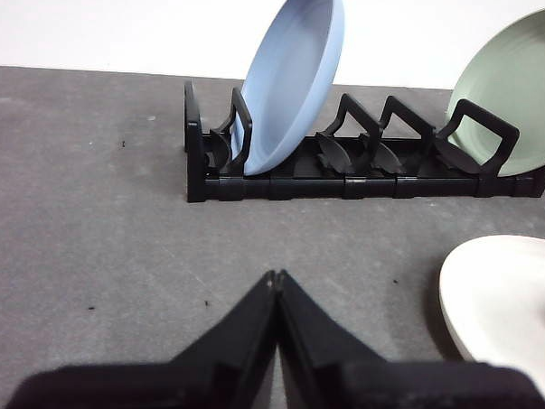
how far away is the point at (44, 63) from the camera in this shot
That's 663 mm.

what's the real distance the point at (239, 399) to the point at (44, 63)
~738 mm

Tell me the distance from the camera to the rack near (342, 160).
Roughly 441 mm.

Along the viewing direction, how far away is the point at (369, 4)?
Its depth is about 717 mm.

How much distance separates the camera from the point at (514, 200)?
461 mm, roughly.

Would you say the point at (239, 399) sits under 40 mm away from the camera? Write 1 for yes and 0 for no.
0

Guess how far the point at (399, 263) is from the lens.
Around 344 mm.

